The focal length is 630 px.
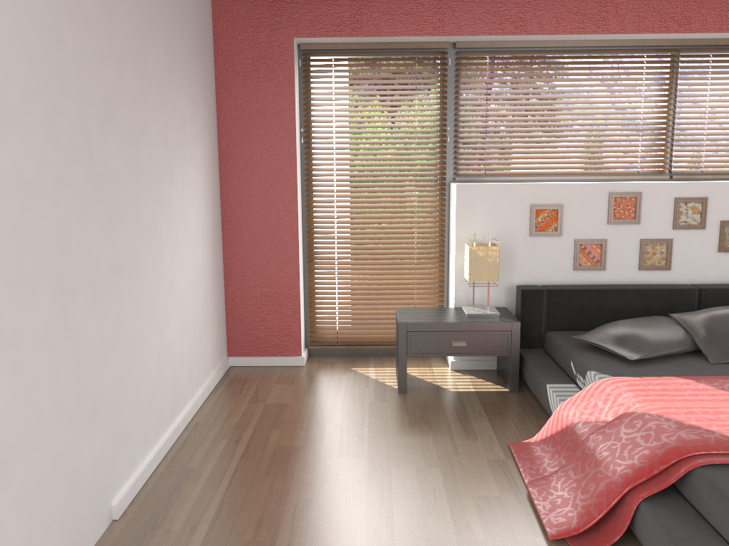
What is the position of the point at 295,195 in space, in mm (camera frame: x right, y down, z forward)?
(-446, -501, 4054)

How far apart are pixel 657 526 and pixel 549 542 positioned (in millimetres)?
382

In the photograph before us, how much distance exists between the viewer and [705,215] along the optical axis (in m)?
3.93

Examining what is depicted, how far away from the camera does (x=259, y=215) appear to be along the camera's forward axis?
4.08 metres

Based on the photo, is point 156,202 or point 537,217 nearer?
point 156,202

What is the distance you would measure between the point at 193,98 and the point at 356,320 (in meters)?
1.81

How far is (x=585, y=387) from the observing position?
123 inches

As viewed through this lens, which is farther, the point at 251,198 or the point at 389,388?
the point at 251,198

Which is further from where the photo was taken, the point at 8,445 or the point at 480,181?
the point at 480,181

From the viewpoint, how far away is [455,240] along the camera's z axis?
3.98 meters

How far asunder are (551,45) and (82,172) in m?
3.08

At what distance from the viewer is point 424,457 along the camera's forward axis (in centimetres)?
286

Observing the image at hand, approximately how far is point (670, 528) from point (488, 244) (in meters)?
2.08

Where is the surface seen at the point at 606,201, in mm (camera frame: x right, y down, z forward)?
(1507, -446, 3936)

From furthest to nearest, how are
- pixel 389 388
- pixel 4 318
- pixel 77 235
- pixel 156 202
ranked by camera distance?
pixel 389 388 > pixel 156 202 > pixel 77 235 > pixel 4 318

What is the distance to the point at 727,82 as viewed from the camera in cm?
409

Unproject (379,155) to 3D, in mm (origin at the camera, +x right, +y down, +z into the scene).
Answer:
(103, -792, 4242)

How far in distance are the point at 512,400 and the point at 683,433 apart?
1.36 meters

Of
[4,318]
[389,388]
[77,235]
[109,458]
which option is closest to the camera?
[4,318]

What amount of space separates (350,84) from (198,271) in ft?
5.30

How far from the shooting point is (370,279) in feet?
14.1

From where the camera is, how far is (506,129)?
4.15 m

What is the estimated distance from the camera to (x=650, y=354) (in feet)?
10.5
